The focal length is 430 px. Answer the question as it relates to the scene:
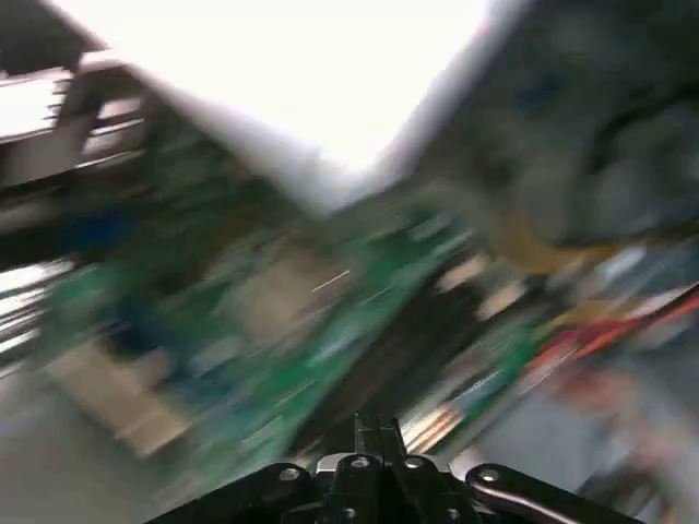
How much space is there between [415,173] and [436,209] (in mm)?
22

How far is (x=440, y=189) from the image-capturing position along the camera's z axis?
223mm

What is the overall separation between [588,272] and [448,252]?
0.069m

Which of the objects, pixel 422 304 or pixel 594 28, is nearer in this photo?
pixel 594 28

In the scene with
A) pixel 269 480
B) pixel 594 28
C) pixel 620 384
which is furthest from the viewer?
pixel 620 384

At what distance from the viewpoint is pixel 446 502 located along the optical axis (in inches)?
3.45

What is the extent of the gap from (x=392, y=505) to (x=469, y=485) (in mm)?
18

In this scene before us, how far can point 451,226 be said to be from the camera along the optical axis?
0.226 metres

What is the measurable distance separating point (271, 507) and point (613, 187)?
0.658 ft

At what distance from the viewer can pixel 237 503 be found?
3.59 inches

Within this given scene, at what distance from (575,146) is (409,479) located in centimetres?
17.5

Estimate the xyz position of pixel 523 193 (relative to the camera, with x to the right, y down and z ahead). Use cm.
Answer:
(8.6, -3.7, 21.2)

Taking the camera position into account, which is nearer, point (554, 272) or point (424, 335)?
point (554, 272)

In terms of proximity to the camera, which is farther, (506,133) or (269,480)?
(506,133)

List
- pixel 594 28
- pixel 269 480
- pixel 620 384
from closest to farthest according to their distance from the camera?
pixel 269 480, pixel 594 28, pixel 620 384

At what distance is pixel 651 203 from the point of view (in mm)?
200

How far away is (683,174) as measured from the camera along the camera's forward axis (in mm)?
194

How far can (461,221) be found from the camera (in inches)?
8.82

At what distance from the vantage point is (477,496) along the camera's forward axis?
95 mm

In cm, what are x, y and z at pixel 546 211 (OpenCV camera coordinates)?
(9.7, -2.8, 21.1)

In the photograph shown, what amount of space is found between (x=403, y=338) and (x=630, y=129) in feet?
0.505

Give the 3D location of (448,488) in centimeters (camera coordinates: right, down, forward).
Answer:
(2.2, 4.9, 9.5)

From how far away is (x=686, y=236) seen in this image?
19.9 centimetres
